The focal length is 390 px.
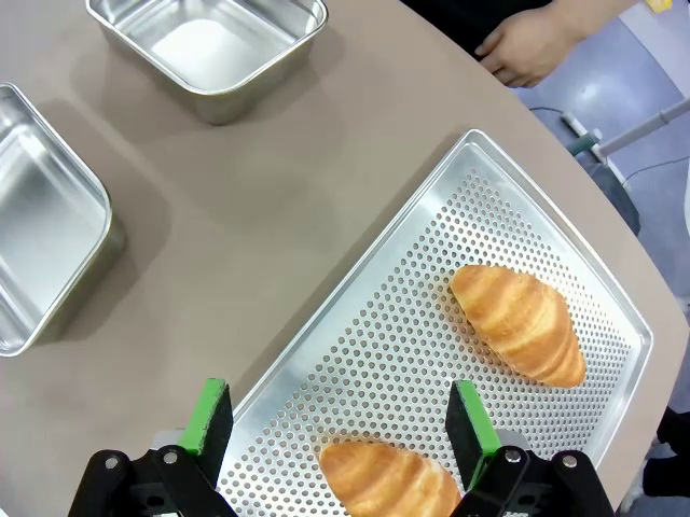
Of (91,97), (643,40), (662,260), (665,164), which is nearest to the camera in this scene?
(91,97)

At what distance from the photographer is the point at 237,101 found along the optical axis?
243 millimetres

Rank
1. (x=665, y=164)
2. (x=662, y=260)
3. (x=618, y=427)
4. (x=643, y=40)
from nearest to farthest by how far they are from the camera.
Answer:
1. (x=618, y=427)
2. (x=662, y=260)
3. (x=665, y=164)
4. (x=643, y=40)

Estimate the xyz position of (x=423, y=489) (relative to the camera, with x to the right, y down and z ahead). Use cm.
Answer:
(4.9, 14.3, 21.8)

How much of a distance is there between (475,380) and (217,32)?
36.0cm

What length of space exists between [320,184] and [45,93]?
263 millimetres

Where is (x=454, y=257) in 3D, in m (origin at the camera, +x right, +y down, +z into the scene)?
(0.083, -0.006, 0.294)

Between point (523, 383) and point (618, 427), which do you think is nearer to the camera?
point (523, 383)

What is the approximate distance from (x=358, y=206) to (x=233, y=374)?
0.487ft

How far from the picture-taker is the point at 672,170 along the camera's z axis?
166.1 cm

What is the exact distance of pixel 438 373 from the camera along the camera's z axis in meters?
0.277

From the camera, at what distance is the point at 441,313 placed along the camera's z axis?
28.5 centimetres

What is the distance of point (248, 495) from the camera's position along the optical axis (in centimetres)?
23.5

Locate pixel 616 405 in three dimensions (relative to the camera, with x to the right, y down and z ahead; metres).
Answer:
(0.272, 0.141, 0.310)

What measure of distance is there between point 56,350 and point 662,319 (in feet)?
1.942

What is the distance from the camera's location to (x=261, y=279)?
0.862 ft

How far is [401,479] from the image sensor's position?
220 mm

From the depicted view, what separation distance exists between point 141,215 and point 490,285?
0.820ft

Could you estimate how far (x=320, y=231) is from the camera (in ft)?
0.906

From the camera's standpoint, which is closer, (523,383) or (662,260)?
(523,383)

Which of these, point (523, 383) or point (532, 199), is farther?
point (532, 199)

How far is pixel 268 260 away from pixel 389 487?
171mm

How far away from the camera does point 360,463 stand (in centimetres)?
22.4
